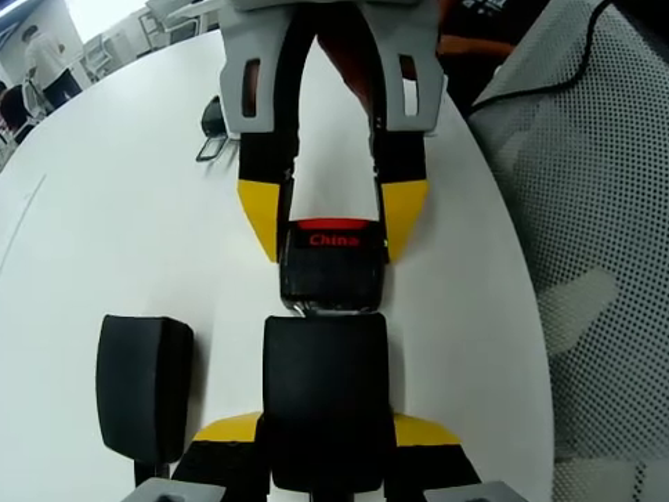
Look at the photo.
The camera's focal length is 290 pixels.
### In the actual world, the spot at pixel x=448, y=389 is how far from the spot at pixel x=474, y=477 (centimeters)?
About 7.1 cm.

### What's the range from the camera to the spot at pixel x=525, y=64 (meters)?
About 0.160 m.

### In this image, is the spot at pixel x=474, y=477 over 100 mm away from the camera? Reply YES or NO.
NO.

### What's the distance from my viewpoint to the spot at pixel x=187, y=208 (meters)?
About 0.186 m.

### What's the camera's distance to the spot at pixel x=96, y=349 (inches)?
About 5.3 in.

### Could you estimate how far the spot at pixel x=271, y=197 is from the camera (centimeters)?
About 13.3 cm.

